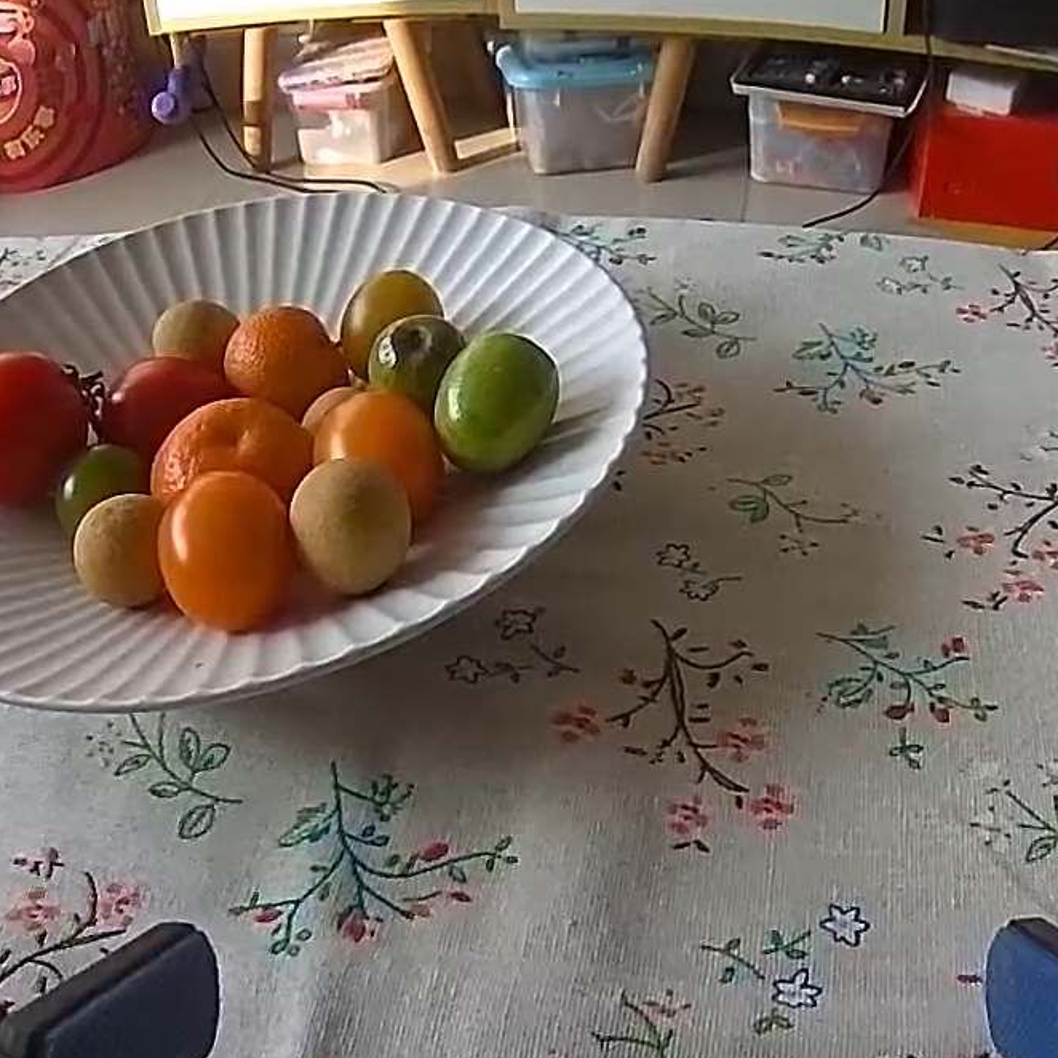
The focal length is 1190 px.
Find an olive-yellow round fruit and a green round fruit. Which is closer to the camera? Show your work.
Olive-yellow round fruit: pixel (349, 510), depth ≈ 23.9 cm
Green round fruit: pixel (499, 387), depth ≈ 26.5 cm
Comparison: 23.9 < 26.5
Answer: olive-yellow round fruit
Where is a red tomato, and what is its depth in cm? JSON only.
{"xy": [11, 430], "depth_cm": 26.9}
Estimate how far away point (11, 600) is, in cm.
26.0
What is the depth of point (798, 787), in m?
0.248
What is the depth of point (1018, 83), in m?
1.041
